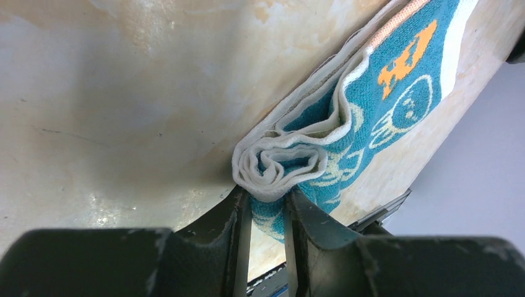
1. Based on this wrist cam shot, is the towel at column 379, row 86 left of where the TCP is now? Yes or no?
no
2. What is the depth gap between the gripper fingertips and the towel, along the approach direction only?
5.0 centimetres
